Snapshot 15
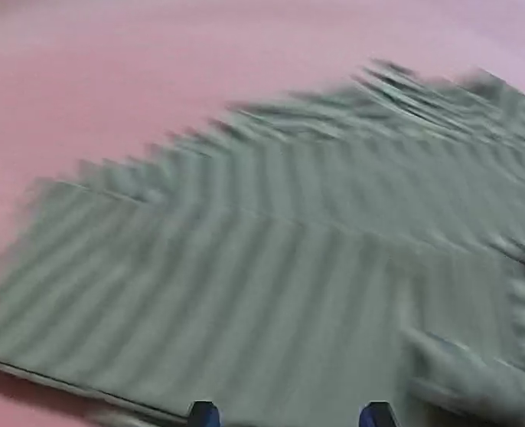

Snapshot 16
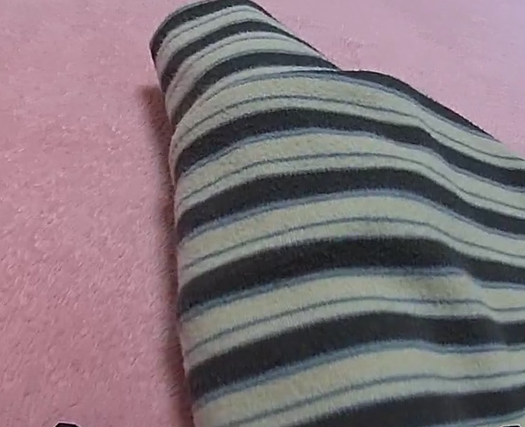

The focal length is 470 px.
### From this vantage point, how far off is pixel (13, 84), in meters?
approximately 0.150 m

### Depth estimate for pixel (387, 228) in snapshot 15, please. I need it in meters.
approximately 0.242 m

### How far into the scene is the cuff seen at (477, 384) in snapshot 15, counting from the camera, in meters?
approximately 0.167 m

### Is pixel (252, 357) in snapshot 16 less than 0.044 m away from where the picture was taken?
no

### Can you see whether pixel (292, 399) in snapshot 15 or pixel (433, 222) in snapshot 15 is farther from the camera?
pixel (433, 222) in snapshot 15

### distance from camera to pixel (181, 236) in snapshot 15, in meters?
approximately 0.244 m

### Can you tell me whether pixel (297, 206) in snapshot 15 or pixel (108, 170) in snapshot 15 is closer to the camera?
pixel (297, 206) in snapshot 15

